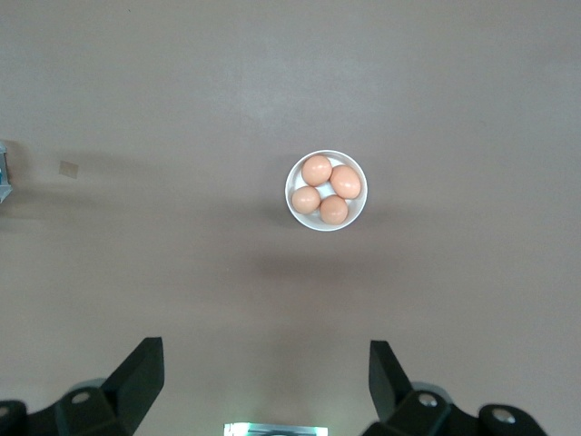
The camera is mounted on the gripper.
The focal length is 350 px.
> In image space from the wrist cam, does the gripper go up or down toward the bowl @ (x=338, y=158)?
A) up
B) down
A
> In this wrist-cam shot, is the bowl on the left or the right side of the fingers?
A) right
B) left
A
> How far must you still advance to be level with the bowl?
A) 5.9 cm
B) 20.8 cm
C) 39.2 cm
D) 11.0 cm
C
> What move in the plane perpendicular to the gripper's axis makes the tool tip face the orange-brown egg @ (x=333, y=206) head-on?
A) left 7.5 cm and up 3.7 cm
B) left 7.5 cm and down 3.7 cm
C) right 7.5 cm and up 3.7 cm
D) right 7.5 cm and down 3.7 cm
C
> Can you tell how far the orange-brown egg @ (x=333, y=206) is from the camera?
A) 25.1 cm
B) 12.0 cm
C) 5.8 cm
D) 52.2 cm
D
